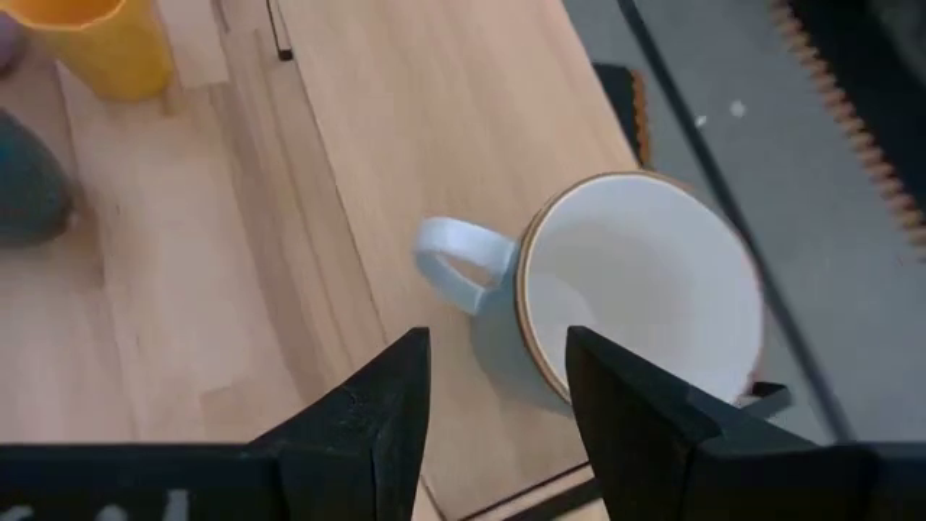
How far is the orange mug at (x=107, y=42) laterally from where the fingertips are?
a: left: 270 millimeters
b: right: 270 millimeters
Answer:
a
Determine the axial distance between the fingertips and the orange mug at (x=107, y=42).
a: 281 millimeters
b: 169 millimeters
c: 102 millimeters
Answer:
a
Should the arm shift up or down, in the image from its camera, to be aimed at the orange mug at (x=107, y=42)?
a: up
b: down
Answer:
a
